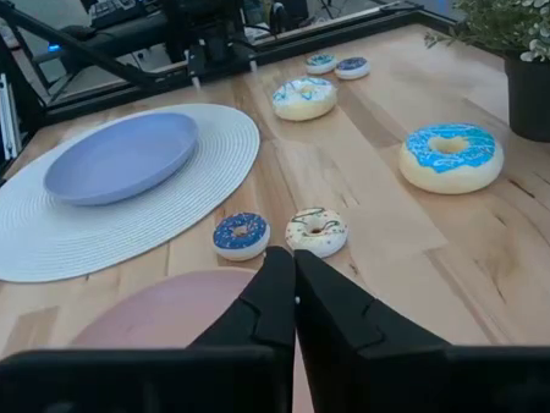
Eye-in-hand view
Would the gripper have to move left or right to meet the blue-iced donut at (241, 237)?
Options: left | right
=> left
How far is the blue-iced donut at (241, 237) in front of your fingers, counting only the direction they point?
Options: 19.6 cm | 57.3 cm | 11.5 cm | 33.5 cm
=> 19.6 cm
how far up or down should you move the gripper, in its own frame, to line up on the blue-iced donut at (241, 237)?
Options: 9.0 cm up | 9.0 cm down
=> 9.0 cm down
